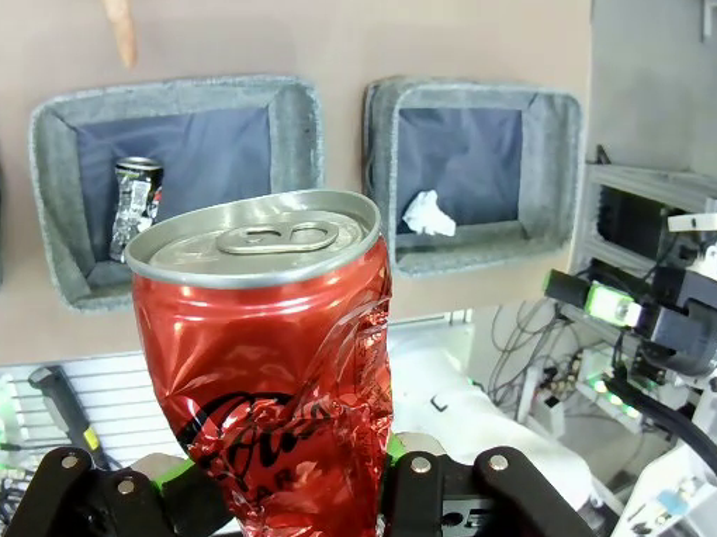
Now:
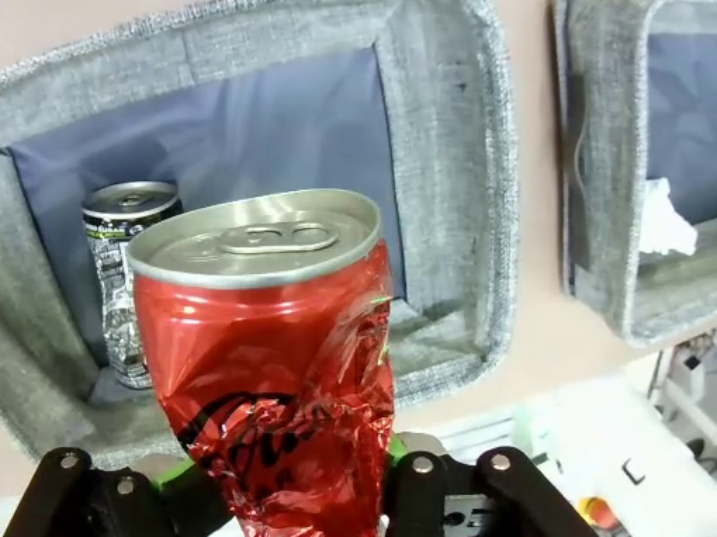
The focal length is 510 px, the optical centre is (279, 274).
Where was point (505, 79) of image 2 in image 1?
[319, 128]
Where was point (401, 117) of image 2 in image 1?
[276, 143]
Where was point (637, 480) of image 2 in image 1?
[441, 408]
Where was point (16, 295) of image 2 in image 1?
[60, 209]
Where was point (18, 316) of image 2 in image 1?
[62, 219]
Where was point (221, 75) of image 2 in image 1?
[191, 111]
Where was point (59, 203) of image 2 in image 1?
[96, 161]
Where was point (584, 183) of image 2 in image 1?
[371, 186]
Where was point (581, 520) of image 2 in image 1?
on the gripper
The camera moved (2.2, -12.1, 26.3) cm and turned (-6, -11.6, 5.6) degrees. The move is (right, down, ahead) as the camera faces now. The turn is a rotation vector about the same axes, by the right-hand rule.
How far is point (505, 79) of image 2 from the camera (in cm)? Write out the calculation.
Same point in image 1: (319, 128)
Lens distortion: too large to triangulate
Depth: about 19.6 cm
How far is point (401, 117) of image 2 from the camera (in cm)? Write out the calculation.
Same point in image 1: (276, 143)
Lens distortion: too large to triangulate
Depth: about 27.0 cm
